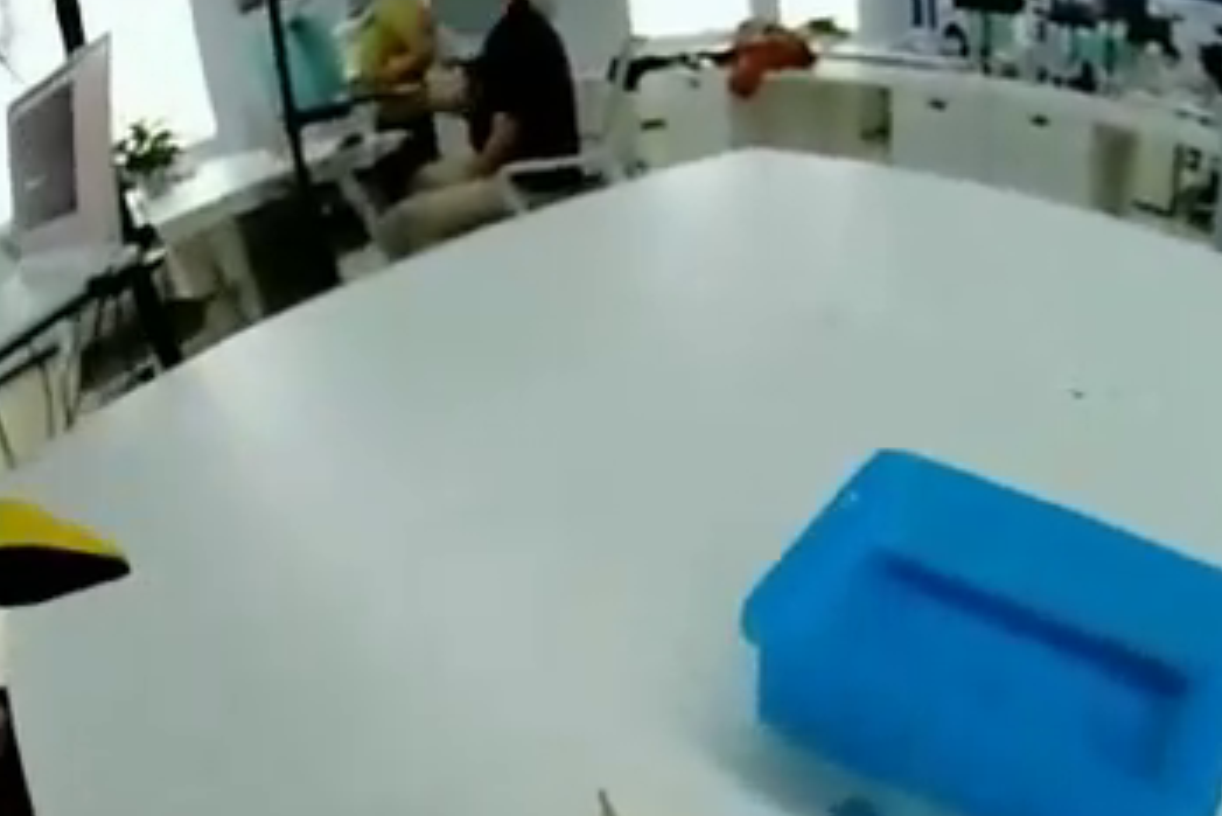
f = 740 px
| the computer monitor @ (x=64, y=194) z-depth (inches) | 23.5 |
